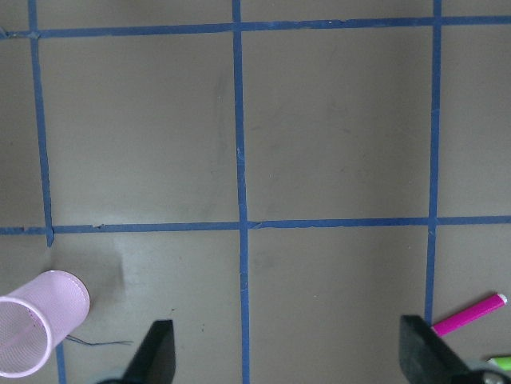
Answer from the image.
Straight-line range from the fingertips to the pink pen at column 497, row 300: 43.6 centimetres.
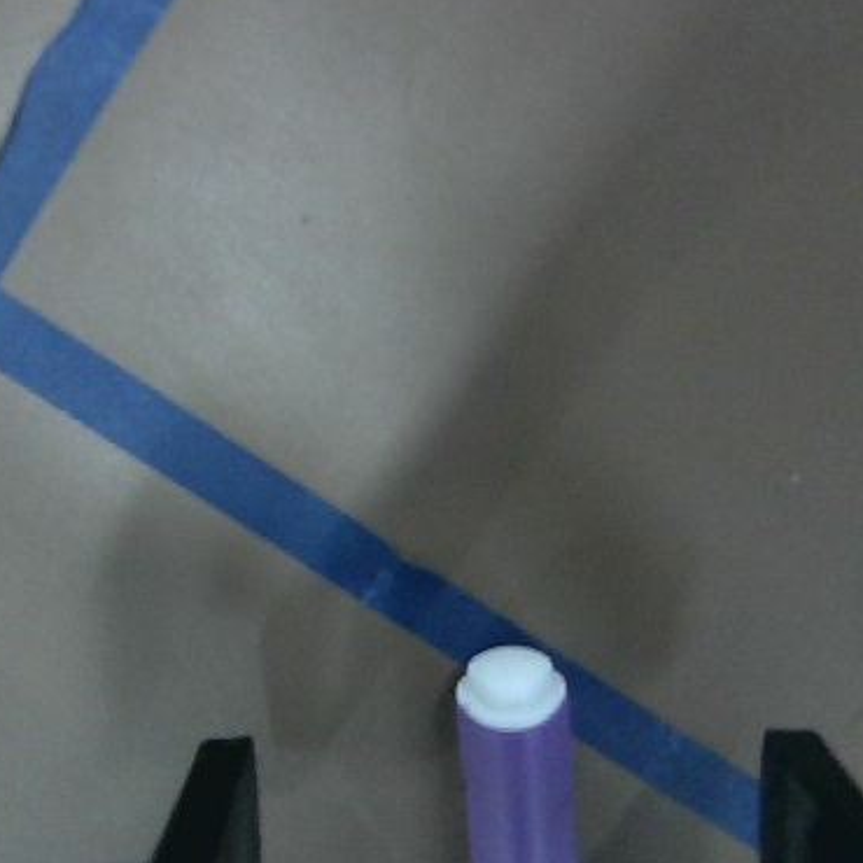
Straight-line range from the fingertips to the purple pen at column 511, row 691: 2.0 centimetres.
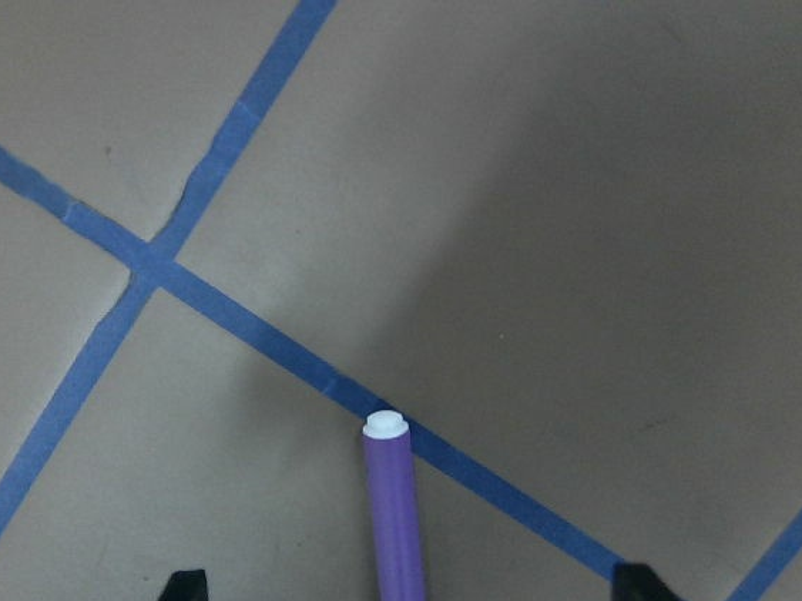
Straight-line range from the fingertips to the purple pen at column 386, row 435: 6.2 centimetres.
